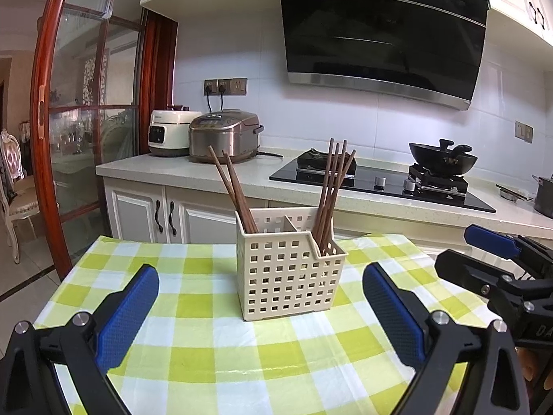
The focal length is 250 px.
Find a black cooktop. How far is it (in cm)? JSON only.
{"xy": [363, 181], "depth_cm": 79.1}
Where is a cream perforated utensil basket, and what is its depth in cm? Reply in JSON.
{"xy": [285, 276], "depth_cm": 31.1}
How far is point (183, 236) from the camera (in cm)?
87.1
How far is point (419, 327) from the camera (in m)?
0.06
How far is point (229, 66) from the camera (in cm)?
120.8
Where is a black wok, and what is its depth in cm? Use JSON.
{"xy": [443, 162], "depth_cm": 68.1}
